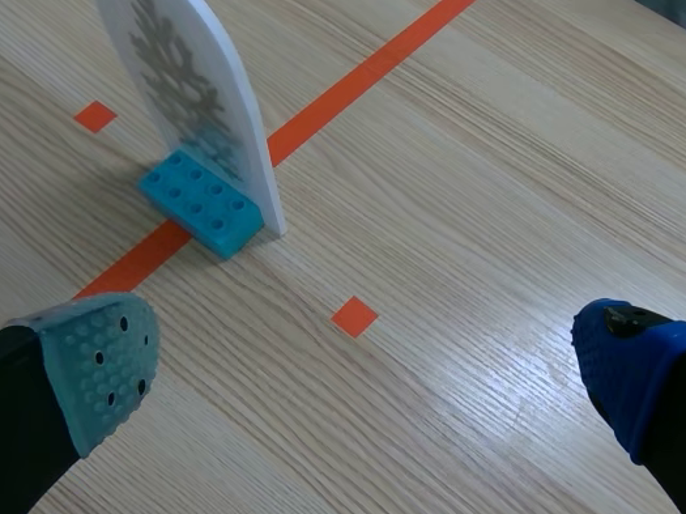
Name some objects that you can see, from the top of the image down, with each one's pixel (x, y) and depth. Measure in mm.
1. teal building block: [222, 219], 285 mm
2. teal building block: [99, 353], 90 mm

